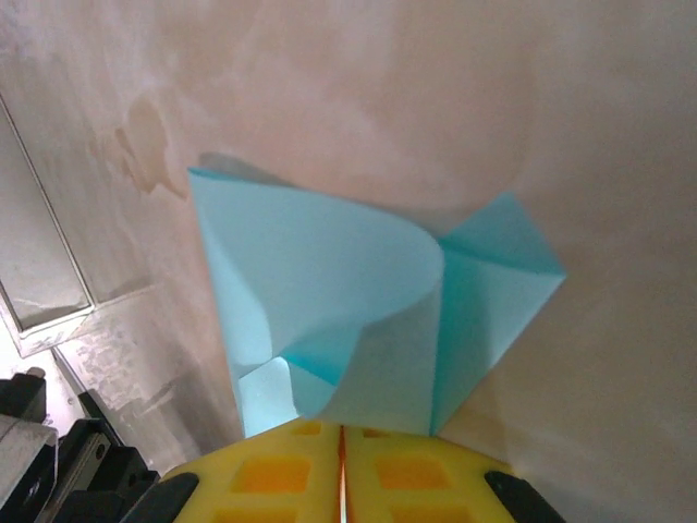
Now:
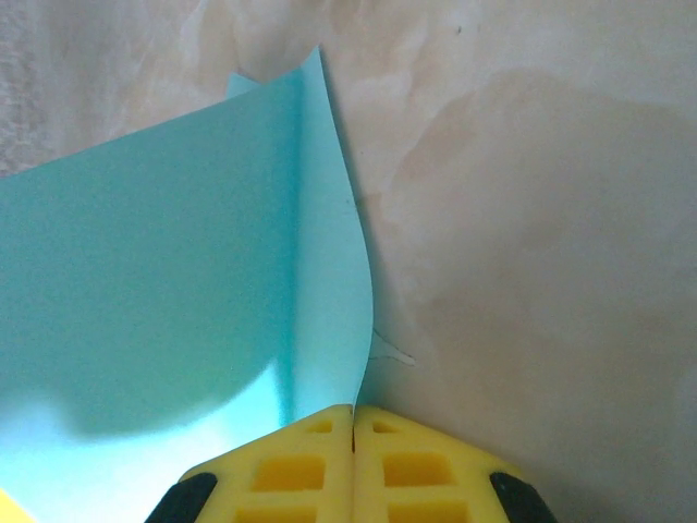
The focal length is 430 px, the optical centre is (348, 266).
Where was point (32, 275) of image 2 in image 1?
out of view
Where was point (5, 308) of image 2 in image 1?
out of view
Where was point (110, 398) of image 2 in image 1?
out of view
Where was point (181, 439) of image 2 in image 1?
out of view
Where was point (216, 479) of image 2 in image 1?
on the gripper
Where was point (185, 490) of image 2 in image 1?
on the gripper
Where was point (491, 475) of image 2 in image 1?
on the gripper
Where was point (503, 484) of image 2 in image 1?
on the gripper
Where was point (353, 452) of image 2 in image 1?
on the gripper
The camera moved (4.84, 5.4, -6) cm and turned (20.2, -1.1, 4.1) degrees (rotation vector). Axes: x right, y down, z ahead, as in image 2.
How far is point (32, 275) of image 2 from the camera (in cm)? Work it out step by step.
Same point in image 1: out of view, so can't triangulate
Estimated depth ≈ 8.2 cm
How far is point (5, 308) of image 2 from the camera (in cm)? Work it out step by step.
Same point in image 1: out of view, so can't triangulate
Estimated depth ≈ 8.2 cm
